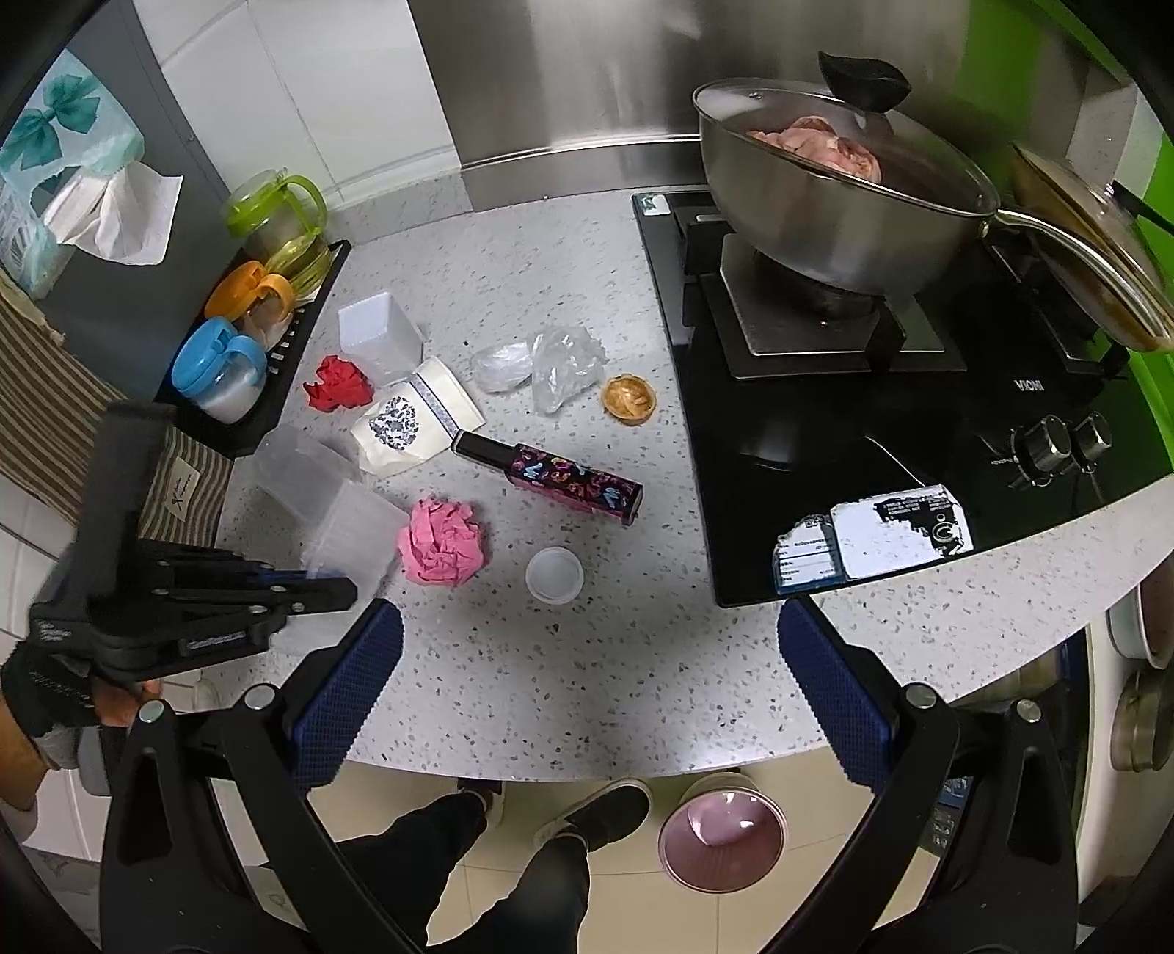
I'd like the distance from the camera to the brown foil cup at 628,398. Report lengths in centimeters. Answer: 30.0 centimeters.
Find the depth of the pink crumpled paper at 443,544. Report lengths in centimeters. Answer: 24.9 centimeters.
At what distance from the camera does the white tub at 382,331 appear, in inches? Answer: 11.1 inches.
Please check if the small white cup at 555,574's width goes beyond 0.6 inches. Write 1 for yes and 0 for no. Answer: 1
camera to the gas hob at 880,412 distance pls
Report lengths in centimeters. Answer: 26.9 centimeters.
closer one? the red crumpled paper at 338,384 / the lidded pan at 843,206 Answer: The lidded pan.
